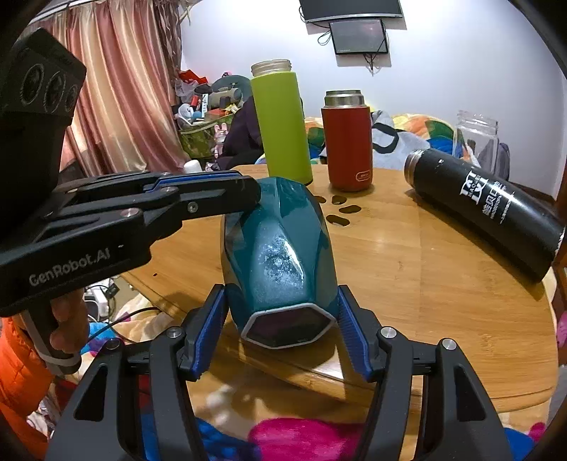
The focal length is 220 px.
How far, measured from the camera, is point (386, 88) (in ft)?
4.029

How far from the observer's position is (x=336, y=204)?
25.0 centimetres

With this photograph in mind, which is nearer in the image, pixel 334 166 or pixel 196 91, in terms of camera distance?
pixel 334 166

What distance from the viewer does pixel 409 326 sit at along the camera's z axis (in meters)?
0.113

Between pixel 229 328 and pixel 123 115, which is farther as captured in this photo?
pixel 123 115

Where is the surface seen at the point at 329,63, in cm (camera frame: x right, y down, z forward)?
(39.3, -133.9, 128.5)

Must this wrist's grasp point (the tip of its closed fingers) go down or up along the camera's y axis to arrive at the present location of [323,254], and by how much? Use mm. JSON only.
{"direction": "up", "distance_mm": 27}

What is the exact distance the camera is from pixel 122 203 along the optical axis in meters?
0.064

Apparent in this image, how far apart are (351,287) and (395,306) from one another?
36 mm

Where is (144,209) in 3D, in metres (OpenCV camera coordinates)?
(-0.051, -0.010, 0.071)

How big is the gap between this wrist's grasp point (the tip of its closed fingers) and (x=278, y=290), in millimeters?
44

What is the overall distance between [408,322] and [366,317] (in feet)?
0.190

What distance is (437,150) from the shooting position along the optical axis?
192mm

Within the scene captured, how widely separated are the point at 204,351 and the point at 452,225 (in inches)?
9.59

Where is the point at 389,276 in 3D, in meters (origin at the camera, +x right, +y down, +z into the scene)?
(0.084, 0.031, 0.149)

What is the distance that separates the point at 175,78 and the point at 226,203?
2392 mm

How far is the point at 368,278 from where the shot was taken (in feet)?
0.500

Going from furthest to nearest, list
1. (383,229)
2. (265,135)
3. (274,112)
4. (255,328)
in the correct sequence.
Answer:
(265,135) > (274,112) > (383,229) > (255,328)

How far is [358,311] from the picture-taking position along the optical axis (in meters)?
0.088

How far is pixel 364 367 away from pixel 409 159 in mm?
243

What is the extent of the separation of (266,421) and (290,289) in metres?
0.138

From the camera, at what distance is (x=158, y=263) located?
0.713 feet

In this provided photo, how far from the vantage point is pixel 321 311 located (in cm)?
8.9

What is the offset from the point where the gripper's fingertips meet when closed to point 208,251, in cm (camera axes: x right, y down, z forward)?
(-7.3, -2.0, 8.9)

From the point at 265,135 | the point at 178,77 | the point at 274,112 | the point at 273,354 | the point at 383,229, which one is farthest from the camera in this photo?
the point at 178,77

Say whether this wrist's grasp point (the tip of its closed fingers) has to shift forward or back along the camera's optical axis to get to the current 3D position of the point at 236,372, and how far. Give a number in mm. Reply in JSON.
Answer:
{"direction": "forward", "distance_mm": 57}

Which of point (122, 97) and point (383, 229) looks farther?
point (122, 97)
